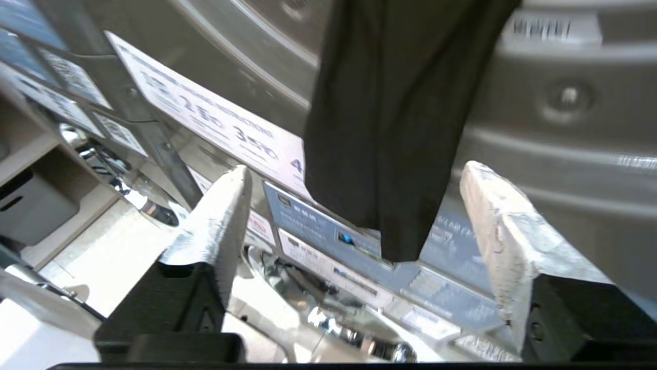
(1) What depth would a depth sensor at the camera report for the point at (294, 56)? Reply in plain English.
Solution: The camera is 22.4 cm from the point at (294, 56).
(2) What depth would a depth sensor at the camera report for the point at (236, 38)? Reply in plain English.
Solution: The camera is 22.3 cm from the point at (236, 38).
(3) What depth would a depth sensor at the camera report for the point at (393, 15)? Reply in plain English.
Solution: The camera is 16.1 cm from the point at (393, 15).
(4) What depth would a depth sensor at the camera report for the point at (265, 22)? Reply in plain English.
Solution: The camera is 22.2 cm from the point at (265, 22).
